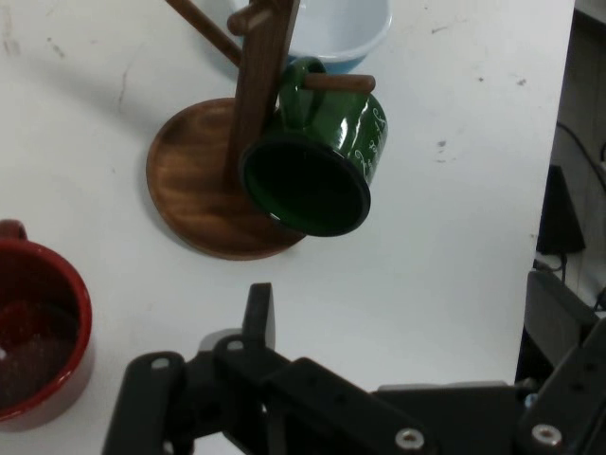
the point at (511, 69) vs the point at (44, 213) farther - The point at (511, 69)
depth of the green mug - 0.41m
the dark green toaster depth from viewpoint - Dark green toaster not visible
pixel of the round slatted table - Not in view
